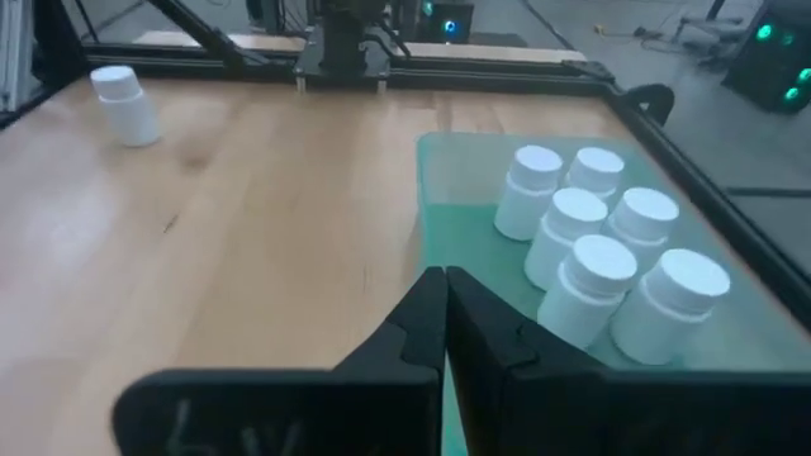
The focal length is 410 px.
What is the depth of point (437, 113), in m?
0.504
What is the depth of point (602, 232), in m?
0.284
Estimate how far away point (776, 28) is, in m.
2.599
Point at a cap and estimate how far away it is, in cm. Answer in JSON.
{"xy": [536, 166], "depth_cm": 30.1}
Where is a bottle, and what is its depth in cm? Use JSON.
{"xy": [589, 286], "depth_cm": 23.2}
